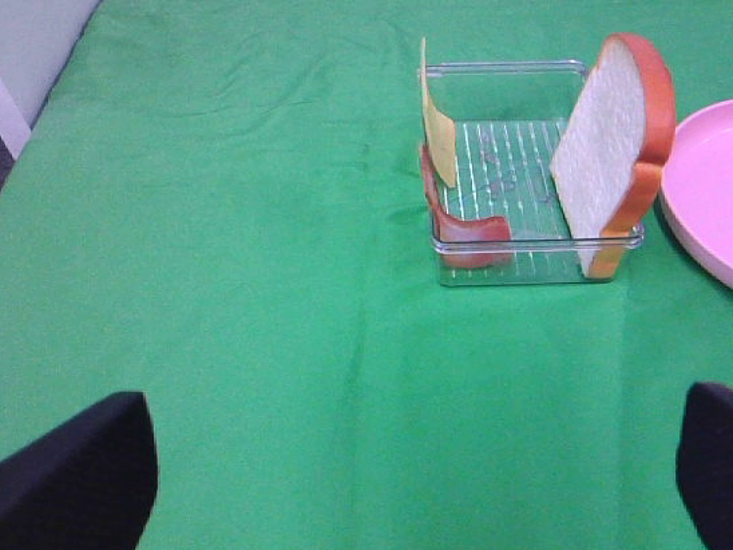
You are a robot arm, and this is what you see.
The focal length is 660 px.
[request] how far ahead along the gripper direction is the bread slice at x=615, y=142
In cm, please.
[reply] 29.6 cm.
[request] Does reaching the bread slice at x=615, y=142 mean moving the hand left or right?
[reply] Right.
